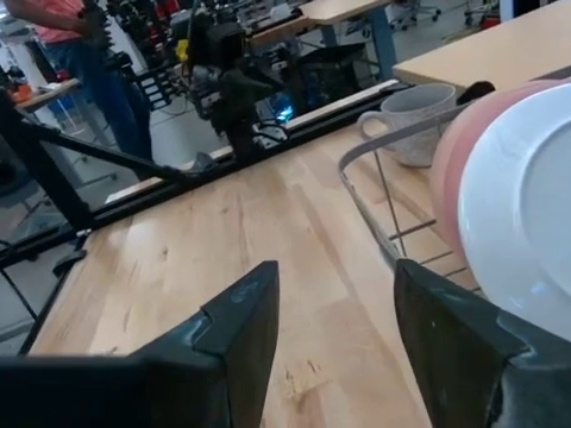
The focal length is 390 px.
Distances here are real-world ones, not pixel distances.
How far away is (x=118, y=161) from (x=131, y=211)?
0.107 meters

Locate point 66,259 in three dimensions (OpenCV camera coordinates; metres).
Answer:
(-0.394, 0.082, 0.712)

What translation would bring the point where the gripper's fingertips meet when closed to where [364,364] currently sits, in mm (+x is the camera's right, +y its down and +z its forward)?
(52, 109, 216)

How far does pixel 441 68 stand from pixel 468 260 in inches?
30.72

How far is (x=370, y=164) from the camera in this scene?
621mm

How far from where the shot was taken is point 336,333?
36.4 centimetres

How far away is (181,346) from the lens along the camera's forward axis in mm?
62

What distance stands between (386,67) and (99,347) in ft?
7.609

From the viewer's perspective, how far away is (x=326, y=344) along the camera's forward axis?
357mm

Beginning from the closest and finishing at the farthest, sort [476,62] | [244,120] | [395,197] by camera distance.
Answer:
[395,197]
[244,120]
[476,62]

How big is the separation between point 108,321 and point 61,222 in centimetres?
42.5

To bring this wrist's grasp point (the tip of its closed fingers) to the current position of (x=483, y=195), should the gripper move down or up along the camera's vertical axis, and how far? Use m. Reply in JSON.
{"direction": "up", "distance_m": 0.031}

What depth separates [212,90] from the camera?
59.2cm

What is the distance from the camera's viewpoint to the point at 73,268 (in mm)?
690

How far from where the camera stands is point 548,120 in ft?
0.856

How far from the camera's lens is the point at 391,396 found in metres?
0.293

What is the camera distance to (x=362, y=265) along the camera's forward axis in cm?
42.9

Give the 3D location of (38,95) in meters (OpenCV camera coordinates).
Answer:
(-2.134, -1.026, 3.435)

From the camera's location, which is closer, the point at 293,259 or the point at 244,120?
the point at 293,259

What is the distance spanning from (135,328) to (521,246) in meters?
0.428

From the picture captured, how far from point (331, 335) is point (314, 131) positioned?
1.709ft

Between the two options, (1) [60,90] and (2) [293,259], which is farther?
(1) [60,90]

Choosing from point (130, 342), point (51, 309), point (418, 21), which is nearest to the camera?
point (130, 342)

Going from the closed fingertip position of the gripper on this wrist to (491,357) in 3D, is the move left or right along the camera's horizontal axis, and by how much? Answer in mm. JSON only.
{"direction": "right", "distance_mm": 17}

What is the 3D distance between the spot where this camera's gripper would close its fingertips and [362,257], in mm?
341

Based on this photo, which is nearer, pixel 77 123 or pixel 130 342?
pixel 130 342

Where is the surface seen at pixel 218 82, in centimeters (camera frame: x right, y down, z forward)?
(-10.1, -19.8, 58.8)
